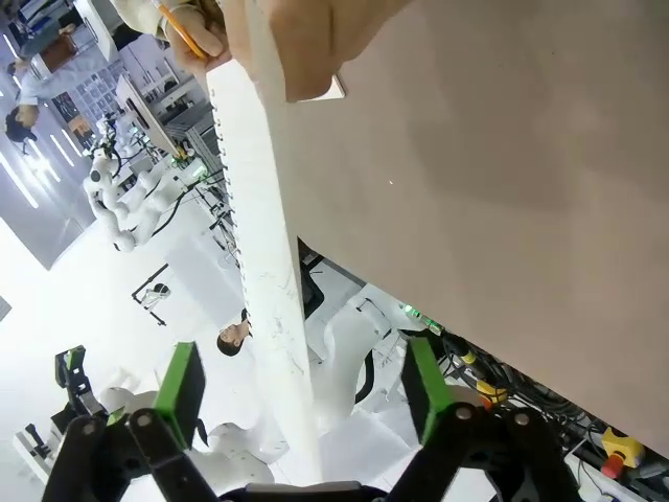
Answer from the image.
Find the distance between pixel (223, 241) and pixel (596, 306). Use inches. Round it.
99
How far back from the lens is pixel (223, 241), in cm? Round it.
255
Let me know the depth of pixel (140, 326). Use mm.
2445
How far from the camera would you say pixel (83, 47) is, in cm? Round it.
133
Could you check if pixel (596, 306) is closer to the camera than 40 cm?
Yes.
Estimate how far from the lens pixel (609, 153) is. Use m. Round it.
0.16
